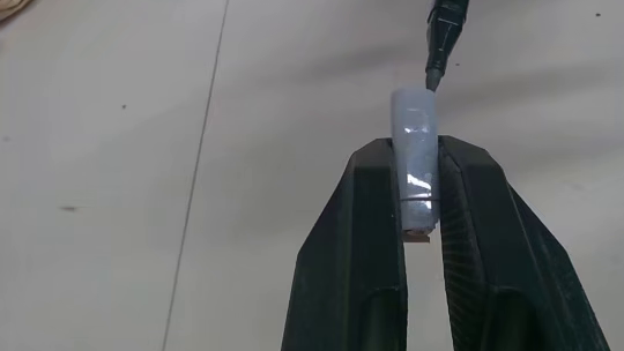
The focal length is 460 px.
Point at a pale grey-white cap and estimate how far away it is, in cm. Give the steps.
Position in the image: (415, 150)
Edge pixels: (411, 88), (420, 236)
Size in pixels = √((420 - 411)² + (236 - 88)²) = 148 px
True size ≈ 3.1 cm
Distance from the camera = focal length · true size / size in pixels = 460 · 3.1 / 148 = 9.6 cm
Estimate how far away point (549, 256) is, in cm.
6.5
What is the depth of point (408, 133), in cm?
9.4
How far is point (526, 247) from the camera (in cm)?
6.5
